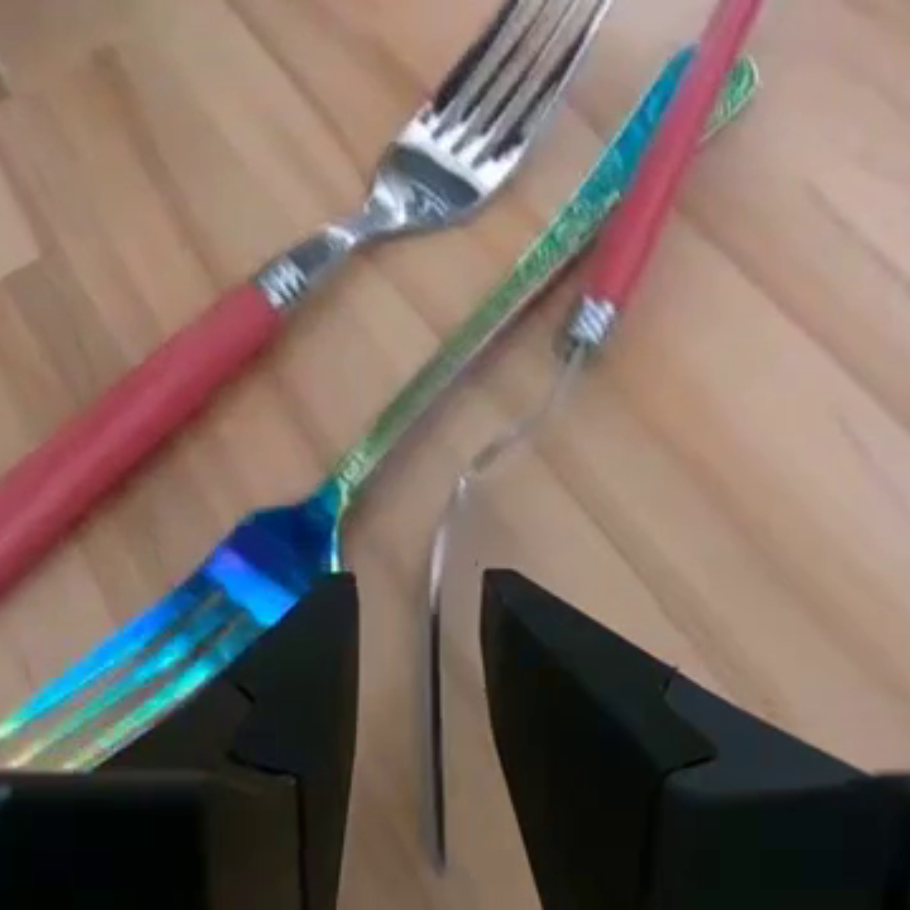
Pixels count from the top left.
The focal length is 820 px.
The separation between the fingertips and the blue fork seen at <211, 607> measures 5.4 centimetres.
